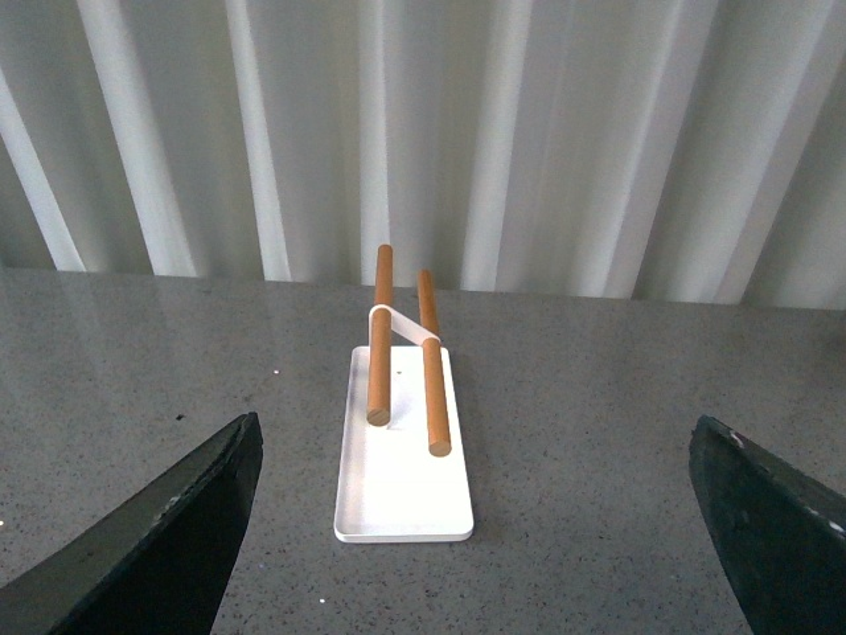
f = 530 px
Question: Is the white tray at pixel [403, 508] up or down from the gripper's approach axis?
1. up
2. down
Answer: 2. down

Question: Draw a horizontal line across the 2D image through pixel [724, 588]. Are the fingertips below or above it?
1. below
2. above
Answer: 2. above

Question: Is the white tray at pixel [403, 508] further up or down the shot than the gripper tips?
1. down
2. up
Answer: 1. down

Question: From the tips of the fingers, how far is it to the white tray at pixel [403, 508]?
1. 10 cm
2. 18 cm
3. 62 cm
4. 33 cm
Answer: 4. 33 cm

